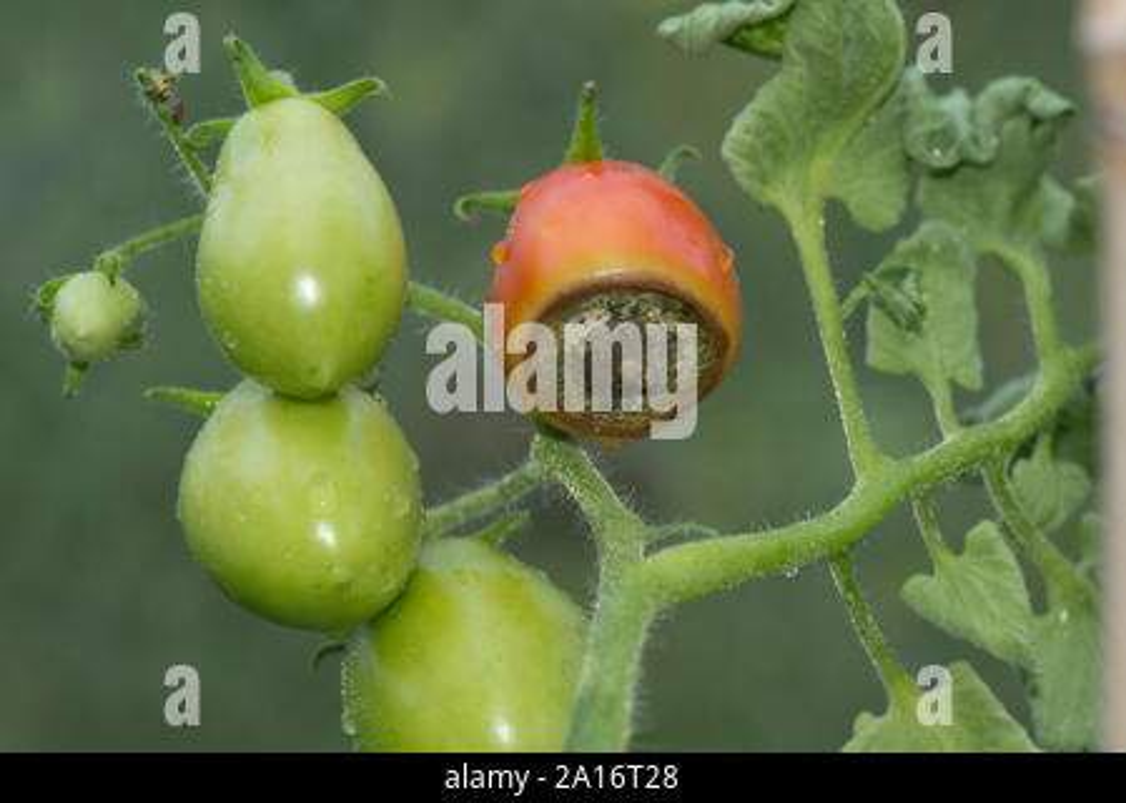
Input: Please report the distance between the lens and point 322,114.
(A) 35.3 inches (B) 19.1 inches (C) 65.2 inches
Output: B
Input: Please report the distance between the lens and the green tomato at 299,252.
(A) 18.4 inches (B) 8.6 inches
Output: A
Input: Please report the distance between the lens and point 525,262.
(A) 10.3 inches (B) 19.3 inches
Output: B
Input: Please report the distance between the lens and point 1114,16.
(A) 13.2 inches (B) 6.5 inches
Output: A
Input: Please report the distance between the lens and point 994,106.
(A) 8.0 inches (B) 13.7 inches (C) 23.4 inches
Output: C
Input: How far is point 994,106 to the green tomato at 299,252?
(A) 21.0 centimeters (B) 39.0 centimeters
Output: A
